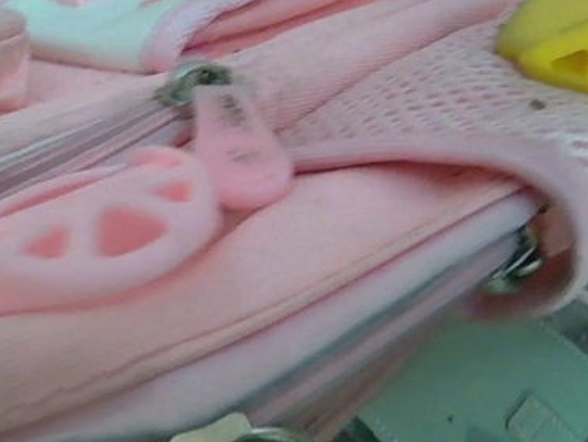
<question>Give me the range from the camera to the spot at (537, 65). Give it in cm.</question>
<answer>10.4</answer>
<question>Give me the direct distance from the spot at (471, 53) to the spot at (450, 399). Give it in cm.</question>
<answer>16.8</answer>
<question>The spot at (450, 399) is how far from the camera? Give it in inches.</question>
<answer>9.9</answer>
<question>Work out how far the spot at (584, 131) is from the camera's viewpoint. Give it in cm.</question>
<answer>9.1</answer>
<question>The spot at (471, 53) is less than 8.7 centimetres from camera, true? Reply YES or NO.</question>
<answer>NO</answer>
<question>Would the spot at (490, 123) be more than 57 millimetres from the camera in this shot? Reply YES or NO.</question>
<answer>YES</answer>
